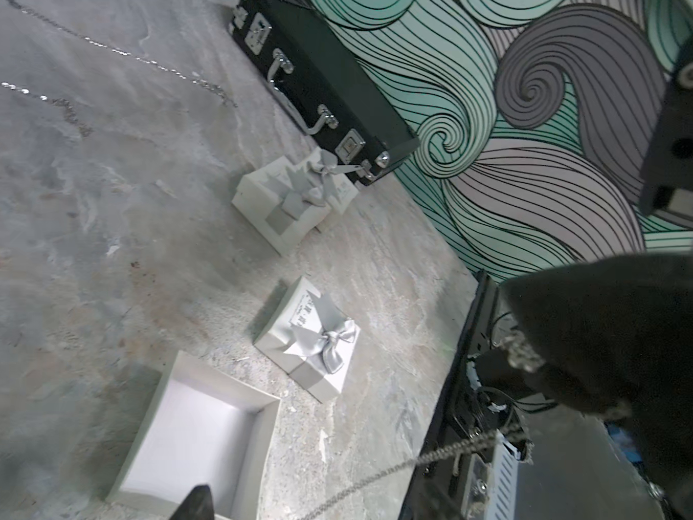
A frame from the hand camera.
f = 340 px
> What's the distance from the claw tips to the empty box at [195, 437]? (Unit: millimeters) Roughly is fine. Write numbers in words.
one hundred forty-one millimetres
